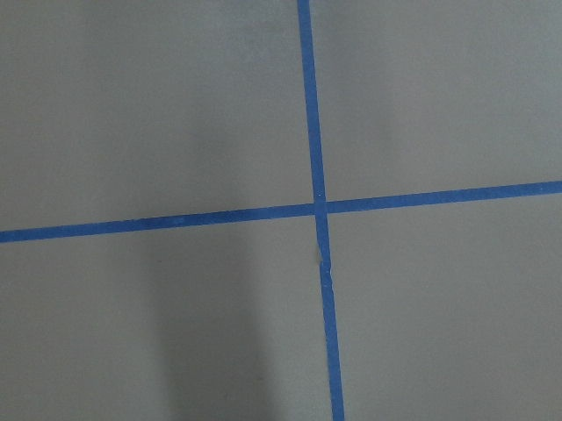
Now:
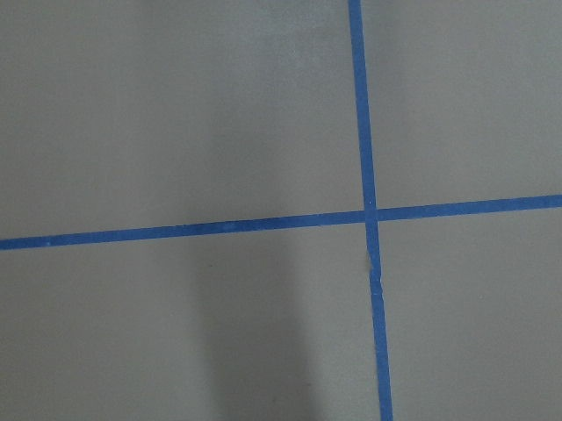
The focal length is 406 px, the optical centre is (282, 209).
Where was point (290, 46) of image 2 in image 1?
[239, 39]
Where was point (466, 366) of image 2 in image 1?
[414, 355]
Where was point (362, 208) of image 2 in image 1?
[311, 201]
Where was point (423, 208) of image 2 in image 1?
[371, 200]
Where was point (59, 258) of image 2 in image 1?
[1, 255]
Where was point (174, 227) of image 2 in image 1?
[122, 222]
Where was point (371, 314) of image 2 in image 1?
[322, 306]
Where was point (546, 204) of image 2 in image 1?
[488, 196]
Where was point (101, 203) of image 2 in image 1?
[45, 198]
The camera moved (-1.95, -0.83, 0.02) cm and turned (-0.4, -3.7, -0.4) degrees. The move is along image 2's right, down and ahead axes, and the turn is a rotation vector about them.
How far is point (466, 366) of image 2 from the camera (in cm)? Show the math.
In image 1: (414, 355)
Lens distortion: small
Corrected for the turn = (414, 355) rotated by (0.4, 3.7, 0.4) degrees = (442, 356)
Disparity in x = 442 - 466 = -24 px
Pixels from centre = 442 - 282 = 160 px
Depth = (focal length · move right - pixels from centre · move ahead) / disparity = (406 · (-1.95) - 160 · 0.02) / (-24) = (-791.7 - 3.2) / (-24) = -794.9 / (-24) = 33.1 cm
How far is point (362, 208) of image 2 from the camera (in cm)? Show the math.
In image 1: (311, 201)
Lens distortion: small
Corrected for the turn = (311, 201) rotated by (0.4, 3.7, 0.4) degrees = (338, 198)
Disparity in x = 338 - 362 = -24 px
Pixels from centre = 338 - 282 = 56 px
Depth = (focal length · move right - pixels from centre · move ahead) / disparity = (406 · (-1.95) - 56 · 0.02) / (-24) = (-791.7 - 1.12) / (-24) = -792.82 / (-24) = 33.0 cm
